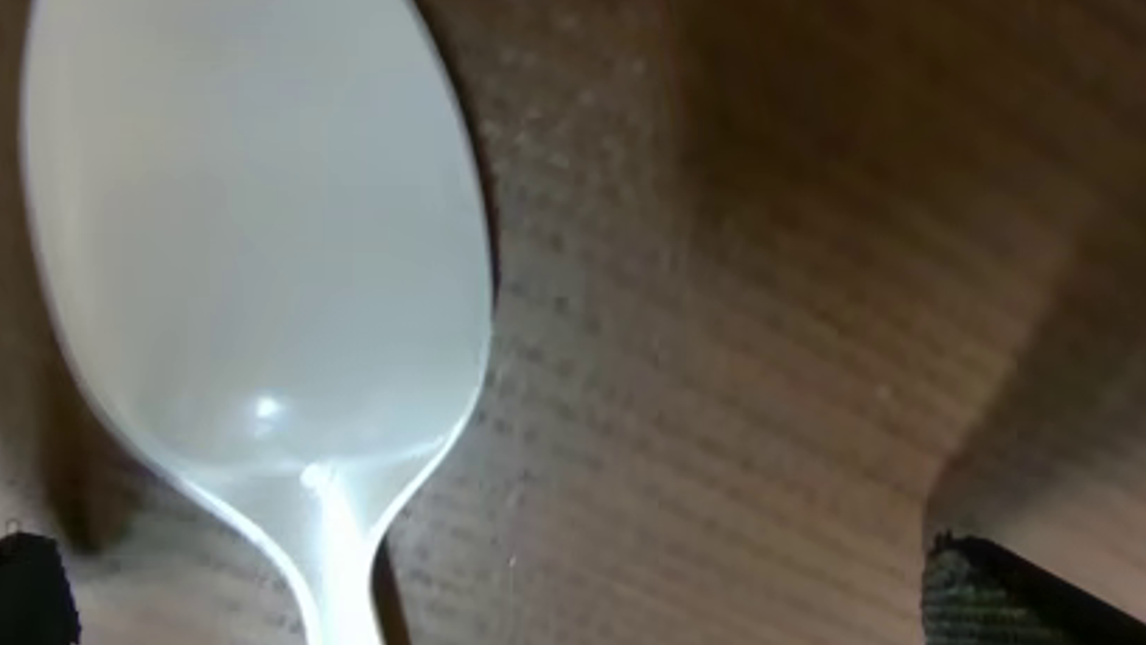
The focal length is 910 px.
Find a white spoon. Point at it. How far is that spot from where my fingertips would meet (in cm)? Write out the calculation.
Where the fingertips would meet: pixel (476, 587), depth ~ 9.5 cm
White spoon: pixel (250, 183), depth ~ 7.3 cm
Ahead = object depth - fingertip depth = 7.3 - 9.5 = -2.2 cm
Right of the fingertips ~ -1.8 cm
Down from the fingertips ~ -4.0 cm
Total distance = sqrt(ahead**2 + right**2 + down**2) = sqrt((-2.2)**2 + (-1.8)**2 + (-4.0)**2) = 4.9 cm
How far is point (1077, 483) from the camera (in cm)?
9.5
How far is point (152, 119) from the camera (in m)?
0.071
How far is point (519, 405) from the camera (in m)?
0.088
